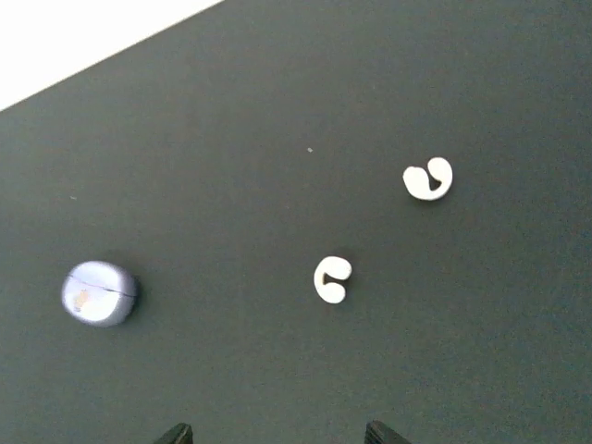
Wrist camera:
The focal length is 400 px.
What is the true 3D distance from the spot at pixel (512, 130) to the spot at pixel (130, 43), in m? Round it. 0.43 m
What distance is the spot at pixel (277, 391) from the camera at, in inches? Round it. 9 in
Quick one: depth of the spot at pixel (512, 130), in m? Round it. 0.25 m
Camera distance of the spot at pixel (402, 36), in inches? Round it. 12 in
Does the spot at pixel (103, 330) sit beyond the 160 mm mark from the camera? yep
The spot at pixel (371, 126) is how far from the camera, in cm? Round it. 29 cm
